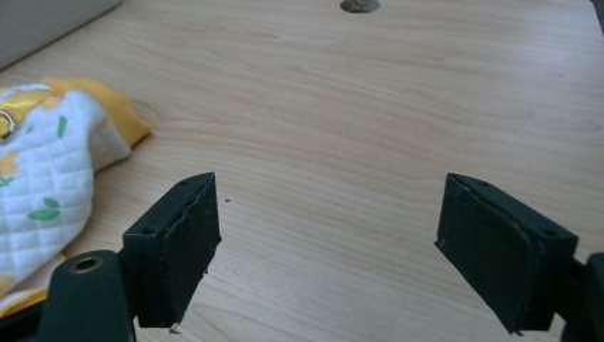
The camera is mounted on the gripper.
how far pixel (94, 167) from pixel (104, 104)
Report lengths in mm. Approximately 46 millimetres.
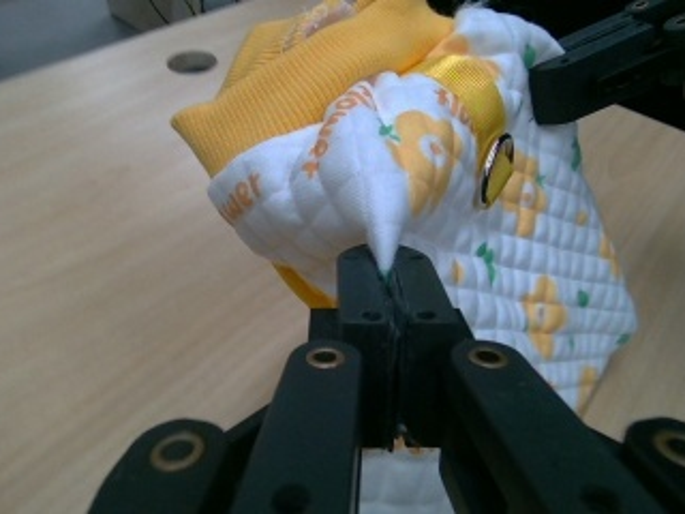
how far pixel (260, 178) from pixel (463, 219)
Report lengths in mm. Approximately 74 millimetres.
